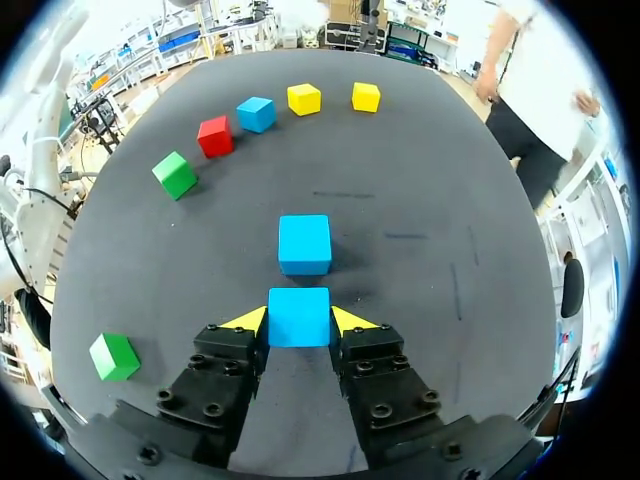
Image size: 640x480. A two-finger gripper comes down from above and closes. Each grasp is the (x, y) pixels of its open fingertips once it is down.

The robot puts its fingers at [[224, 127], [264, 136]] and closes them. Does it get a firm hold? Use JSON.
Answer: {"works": false, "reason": "slips"}

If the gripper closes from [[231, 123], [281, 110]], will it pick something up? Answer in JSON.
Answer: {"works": true}

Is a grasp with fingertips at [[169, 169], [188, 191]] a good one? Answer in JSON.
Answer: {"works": true}

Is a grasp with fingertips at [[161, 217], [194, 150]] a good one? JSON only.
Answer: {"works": true}

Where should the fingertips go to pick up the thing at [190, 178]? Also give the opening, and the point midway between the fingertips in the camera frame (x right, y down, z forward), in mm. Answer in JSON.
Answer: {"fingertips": [[166, 205], [188, 159]], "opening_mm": 57, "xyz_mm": [-126, -52, 174]}

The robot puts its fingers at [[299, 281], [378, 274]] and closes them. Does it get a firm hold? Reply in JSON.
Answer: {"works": false, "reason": "finger_hits_object"}

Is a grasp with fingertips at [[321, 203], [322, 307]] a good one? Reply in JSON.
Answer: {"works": true}

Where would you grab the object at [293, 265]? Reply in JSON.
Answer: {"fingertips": [[267, 250], [344, 250]]}

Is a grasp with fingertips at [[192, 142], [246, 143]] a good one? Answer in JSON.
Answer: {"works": true}

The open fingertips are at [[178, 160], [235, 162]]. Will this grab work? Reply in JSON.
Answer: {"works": false, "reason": "slips"}

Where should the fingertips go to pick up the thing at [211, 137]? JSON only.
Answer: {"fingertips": [[196, 148], [241, 135]]}

